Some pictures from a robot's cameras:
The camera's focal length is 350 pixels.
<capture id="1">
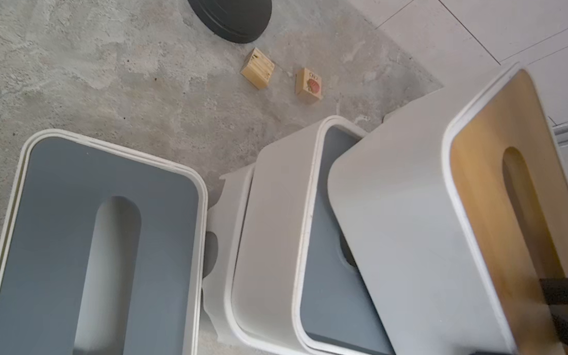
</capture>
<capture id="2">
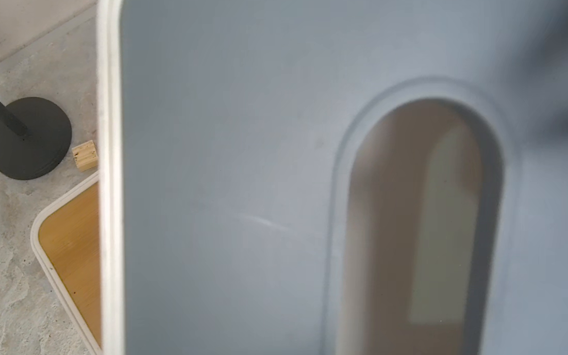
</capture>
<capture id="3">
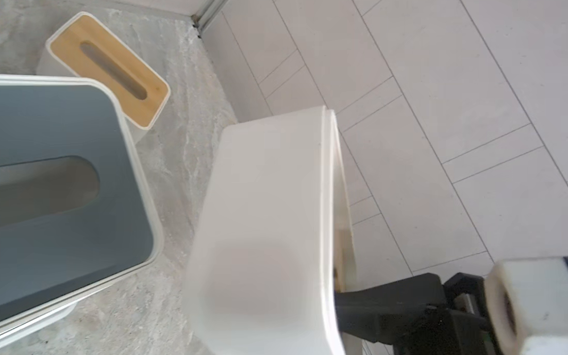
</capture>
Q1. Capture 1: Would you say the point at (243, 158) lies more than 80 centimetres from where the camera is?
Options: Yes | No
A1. No

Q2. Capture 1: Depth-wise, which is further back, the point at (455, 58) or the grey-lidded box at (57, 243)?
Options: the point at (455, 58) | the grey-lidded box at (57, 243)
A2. the point at (455, 58)

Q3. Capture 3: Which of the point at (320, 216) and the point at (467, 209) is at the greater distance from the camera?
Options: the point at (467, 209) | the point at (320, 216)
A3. the point at (467, 209)

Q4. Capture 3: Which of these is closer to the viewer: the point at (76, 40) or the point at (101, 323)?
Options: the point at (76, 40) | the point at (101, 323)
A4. the point at (101, 323)

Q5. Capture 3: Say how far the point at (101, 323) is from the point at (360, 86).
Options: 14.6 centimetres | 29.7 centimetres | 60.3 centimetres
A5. 60.3 centimetres

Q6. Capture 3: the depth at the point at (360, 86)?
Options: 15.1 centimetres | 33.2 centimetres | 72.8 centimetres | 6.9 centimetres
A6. 72.8 centimetres

